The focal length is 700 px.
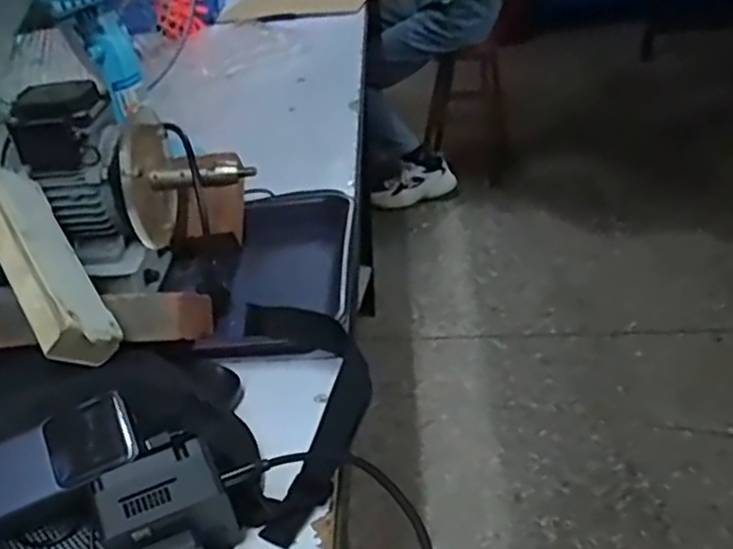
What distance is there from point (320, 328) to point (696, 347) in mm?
1397

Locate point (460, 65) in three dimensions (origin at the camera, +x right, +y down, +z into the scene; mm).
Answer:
(257, -601, 2233)

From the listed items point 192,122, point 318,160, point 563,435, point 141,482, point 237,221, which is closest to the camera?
point 141,482

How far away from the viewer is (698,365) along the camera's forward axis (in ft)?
5.412

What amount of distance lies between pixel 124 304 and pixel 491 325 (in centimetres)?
134.7

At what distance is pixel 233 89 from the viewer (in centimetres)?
126.3

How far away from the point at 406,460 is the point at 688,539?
1.662 feet

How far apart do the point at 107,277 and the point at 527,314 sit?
4.449 feet

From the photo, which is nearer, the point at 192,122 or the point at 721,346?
the point at 192,122

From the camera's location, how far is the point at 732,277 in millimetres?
1914

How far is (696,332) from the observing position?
1.741 metres

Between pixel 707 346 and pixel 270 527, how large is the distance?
1506 millimetres

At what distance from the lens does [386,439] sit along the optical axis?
1437 millimetres

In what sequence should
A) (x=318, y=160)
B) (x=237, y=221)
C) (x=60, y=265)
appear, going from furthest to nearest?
1. (x=318, y=160)
2. (x=237, y=221)
3. (x=60, y=265)

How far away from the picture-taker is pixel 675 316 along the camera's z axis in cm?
178.4

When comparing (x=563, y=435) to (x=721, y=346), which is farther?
(x=721, y=346)

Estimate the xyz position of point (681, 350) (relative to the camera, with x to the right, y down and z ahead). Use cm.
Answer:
(71.0, 18.6, 170.3)

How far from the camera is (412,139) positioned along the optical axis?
7.501 feet

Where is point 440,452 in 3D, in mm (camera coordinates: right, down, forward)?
(145, 363, 1405)

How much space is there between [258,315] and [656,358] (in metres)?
1.342

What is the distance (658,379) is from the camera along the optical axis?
162.4cm

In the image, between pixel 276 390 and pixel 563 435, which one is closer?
pixel 276 390

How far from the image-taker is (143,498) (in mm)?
382
